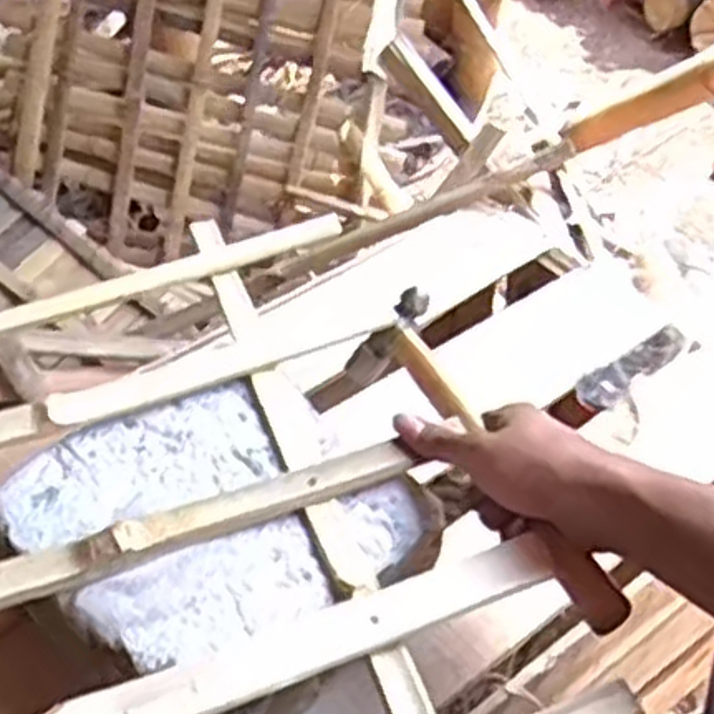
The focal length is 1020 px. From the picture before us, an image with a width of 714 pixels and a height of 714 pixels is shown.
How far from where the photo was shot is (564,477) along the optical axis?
1.748ft

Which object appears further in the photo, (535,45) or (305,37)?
(535,45)

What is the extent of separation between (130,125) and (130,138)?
0.055 ft

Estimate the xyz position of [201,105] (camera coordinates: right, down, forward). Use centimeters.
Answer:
(-19.5, -31.5, 126.4)

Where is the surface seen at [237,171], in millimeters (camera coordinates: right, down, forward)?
(-152, -237, 1296)

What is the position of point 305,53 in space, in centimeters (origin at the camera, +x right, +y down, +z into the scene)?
(-6.4, -37.5, 124.6)

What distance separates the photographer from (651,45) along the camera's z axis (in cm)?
189.2

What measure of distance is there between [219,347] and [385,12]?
49.2 centimetres

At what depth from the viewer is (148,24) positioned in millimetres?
1230

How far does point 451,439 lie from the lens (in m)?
0.586

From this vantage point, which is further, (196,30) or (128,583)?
(196,30)

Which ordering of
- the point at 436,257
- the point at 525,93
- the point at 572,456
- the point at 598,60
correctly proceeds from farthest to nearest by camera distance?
1. the point at 598,60
2. the point at 525,93
3. the point at 436,257
4. the point at 572,456

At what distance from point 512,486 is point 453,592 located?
0.064 m

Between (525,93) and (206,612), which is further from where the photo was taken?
(525,93)

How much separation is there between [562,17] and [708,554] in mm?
1649

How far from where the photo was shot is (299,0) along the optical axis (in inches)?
48.03

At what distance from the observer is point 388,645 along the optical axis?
529 mm

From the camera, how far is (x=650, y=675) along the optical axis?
0.805m

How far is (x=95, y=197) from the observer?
1.377 metres

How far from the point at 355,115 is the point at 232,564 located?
2.687ft

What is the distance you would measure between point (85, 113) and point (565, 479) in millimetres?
944

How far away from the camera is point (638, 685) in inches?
31.85

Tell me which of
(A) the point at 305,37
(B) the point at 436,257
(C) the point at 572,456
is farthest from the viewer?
(A) the point at 305,37
